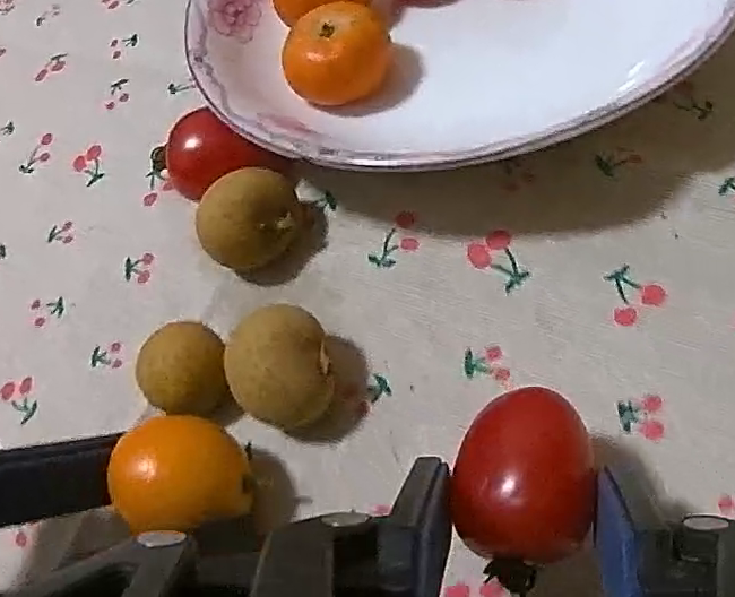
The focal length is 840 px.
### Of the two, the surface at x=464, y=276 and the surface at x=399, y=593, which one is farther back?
the surface at x=464, y=276

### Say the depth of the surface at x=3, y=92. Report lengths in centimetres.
around 33.7 centimetres

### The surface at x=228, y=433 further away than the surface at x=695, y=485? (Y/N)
Y

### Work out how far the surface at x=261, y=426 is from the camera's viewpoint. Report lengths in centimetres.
around 22.1 centimetres

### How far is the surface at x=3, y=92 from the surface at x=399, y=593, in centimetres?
around 31.4 centimetres

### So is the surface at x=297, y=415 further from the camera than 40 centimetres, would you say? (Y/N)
N

